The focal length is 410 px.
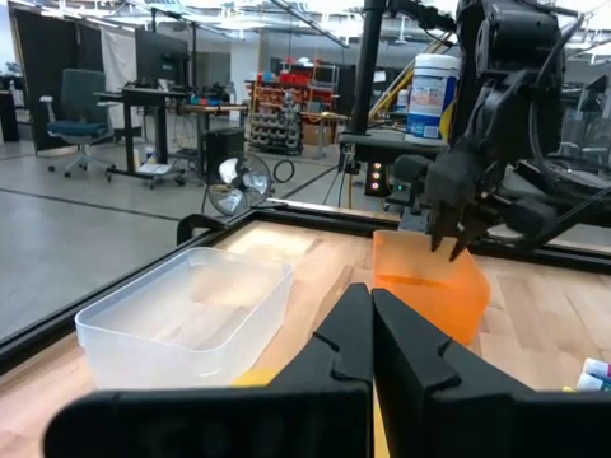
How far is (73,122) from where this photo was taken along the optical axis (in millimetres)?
4101

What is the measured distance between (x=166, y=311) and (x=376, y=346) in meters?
0.406

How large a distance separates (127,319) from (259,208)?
475 millimetres

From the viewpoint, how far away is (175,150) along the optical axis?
14.947 feet

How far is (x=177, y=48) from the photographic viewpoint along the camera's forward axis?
4.091 metres

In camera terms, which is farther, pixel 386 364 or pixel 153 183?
pixel 153 183

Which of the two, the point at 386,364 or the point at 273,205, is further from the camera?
the point at 273,205

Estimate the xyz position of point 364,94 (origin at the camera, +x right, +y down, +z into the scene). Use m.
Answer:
(0.162, -0.364, 1.111)

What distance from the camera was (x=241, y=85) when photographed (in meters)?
5.116

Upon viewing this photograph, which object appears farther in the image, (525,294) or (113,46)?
(113,46)

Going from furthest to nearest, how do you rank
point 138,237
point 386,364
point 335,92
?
point 335,92 → point 138,237 → point 386,364

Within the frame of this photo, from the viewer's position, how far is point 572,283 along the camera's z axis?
622 millimetres

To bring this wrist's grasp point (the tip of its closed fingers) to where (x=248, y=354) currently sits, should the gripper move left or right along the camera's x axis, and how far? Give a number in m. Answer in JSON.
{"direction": "left", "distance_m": 0.070}

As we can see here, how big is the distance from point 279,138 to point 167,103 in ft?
4.116

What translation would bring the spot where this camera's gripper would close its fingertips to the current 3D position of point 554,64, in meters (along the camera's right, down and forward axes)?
(0.196, -0.163, 0.231)

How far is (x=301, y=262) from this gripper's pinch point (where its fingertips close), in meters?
0.531

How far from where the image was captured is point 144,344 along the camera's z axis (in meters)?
0.326

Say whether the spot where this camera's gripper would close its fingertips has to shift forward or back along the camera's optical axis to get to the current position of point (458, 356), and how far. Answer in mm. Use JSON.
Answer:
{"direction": "back", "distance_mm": 42}

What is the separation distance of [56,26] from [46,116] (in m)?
0.928

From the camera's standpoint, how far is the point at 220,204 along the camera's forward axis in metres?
3.458

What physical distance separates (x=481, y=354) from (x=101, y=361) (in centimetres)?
36.8

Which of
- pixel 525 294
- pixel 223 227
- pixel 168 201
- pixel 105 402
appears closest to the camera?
pixel 105 402

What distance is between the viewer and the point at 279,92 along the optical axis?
4721mm

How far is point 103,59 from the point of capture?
4.509 m

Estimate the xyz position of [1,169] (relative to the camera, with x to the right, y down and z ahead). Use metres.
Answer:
(-3.027, -0.592, 4.334)

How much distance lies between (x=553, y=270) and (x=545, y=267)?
1.3 cm

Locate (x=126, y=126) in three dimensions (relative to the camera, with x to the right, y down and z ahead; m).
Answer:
(-1.681, -0.969, 4.026)
